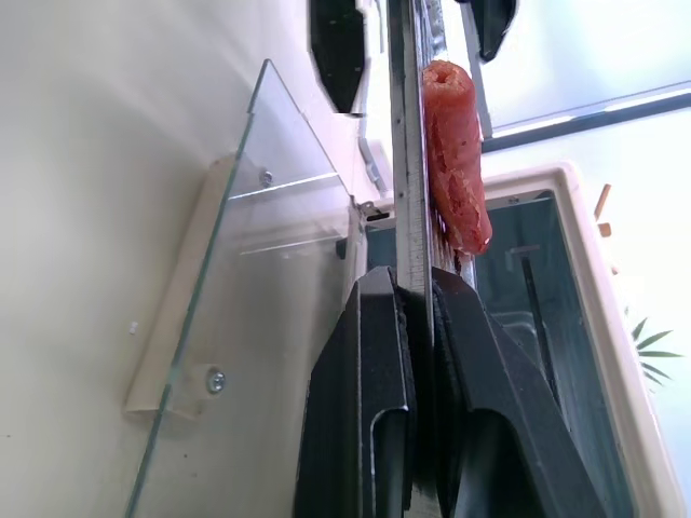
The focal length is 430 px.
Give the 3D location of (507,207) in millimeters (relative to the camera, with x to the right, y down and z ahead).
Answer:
(124, -38, 315)

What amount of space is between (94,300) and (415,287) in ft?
0.45

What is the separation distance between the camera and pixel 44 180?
0.488ft

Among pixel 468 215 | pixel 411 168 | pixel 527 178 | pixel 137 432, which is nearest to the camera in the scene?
pixel 411 168

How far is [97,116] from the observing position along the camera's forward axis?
0.576ft

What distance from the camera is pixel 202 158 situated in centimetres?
23.7

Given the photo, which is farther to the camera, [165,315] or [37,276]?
[165,315]

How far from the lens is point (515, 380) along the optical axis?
0.06 meters

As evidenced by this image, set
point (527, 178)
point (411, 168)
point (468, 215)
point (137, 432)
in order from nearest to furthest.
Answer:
point (411, 168), point (468, 215), point (137, 432), point (527, 178)

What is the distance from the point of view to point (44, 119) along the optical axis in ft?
0.50

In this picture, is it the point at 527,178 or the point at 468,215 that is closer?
the point at 468,215

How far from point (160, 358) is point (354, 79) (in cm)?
14.2

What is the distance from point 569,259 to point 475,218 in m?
0.17

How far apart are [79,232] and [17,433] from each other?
70 mm

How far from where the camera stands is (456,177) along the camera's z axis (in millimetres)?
107

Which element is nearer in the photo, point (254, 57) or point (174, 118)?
point (174, 118)

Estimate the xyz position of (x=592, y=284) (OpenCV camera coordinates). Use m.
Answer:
(0.139, 0.014, 0.235)

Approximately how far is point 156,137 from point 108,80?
0.103ft

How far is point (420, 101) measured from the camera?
0.09m

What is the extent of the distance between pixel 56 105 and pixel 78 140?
1.4 cm

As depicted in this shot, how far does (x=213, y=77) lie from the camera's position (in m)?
0.26

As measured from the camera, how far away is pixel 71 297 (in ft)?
0.49

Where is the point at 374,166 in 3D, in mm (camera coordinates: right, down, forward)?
(39, -108, 500)
